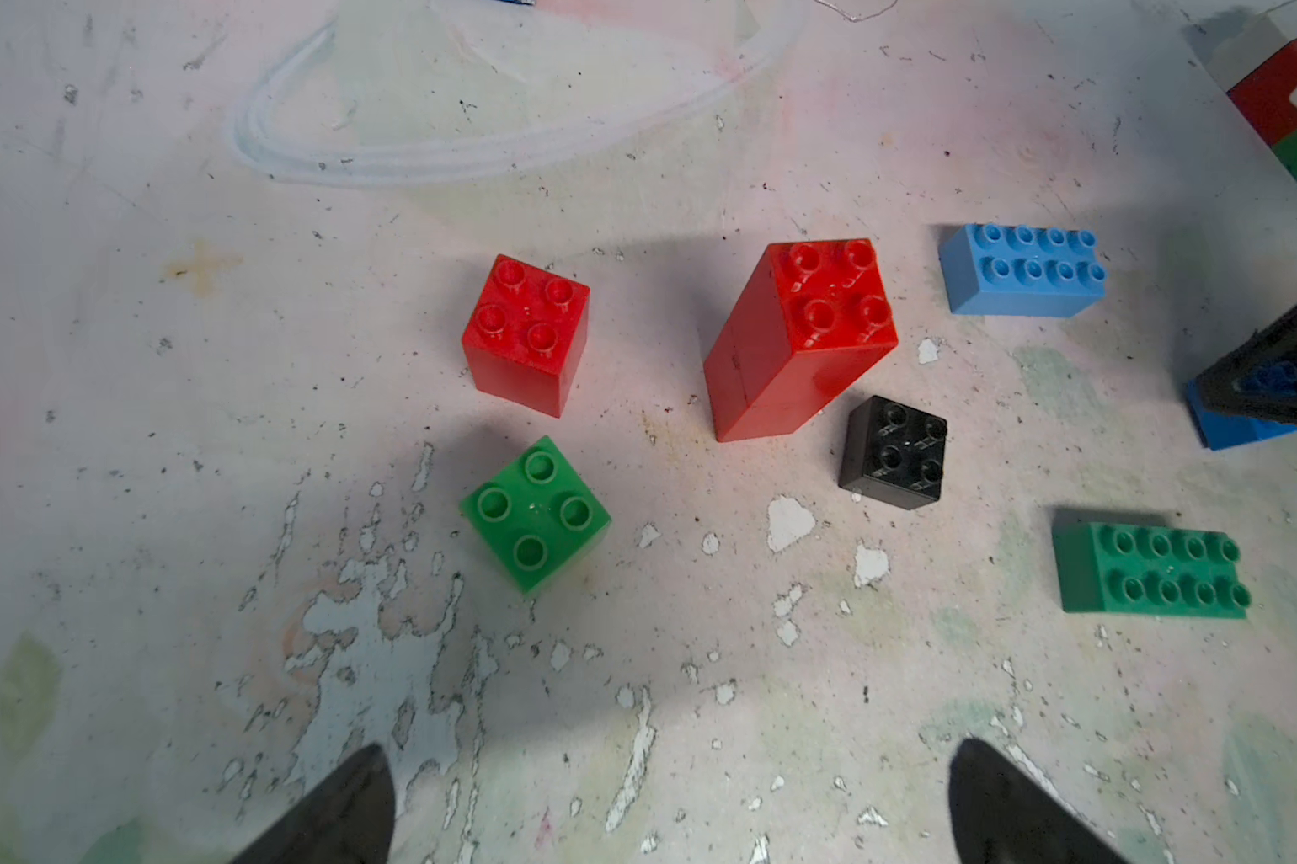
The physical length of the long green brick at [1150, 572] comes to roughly 2.7 inches.
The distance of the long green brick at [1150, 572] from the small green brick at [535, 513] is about 9.1 inches.
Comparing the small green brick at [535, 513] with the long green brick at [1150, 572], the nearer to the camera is the small green brick.
